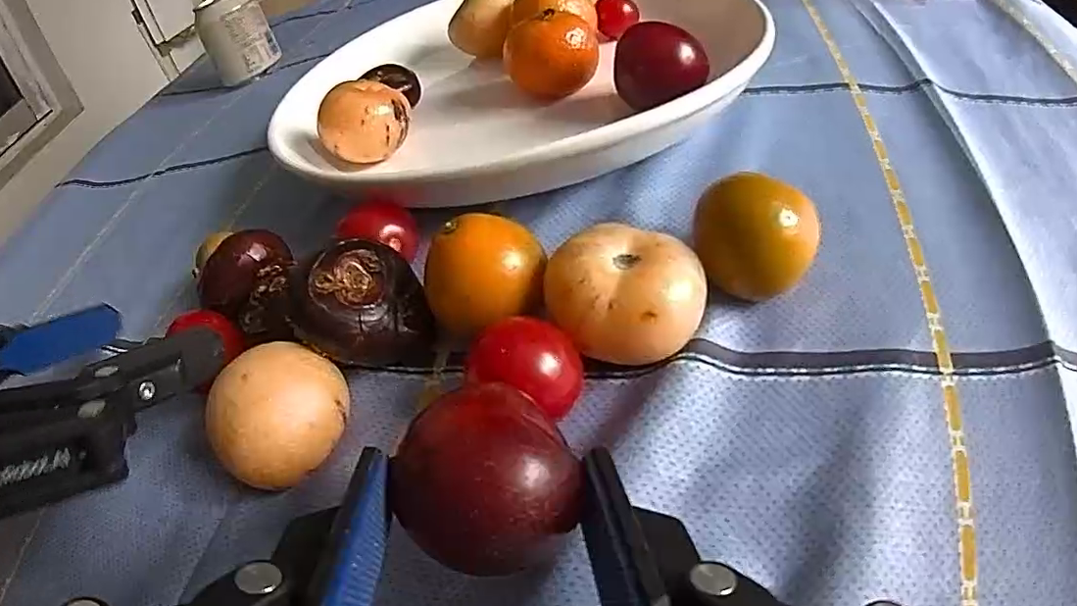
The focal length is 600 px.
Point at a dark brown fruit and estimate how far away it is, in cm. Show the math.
Position in the image: (358, 305)
Edges: (340, 240), (374, 365)
Size in the image = √((374 - 340)² + (365 - 240)²) = 130 px
True size ≈ 4.2 cm
Distance from the camera = focal length · true size / size in the image = 600 · 4.2 / 130 = 19.4 cm
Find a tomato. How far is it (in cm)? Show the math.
Position in the image: (527, 354)
Edges: (477, 338), (582, 384)
Size in the image = √((582 - 477)² + (384 - 338)²) = 115 px
True size ≈ 2.9 cm
Distance from the camera = focal length · true size / size in the image = 600 · 2.9 / 115 = 15.1 cm
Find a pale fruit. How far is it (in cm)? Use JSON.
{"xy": [478, 26], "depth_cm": 31.7}
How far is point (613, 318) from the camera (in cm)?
15.2
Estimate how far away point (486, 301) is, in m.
0.169
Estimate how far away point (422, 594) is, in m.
0.138
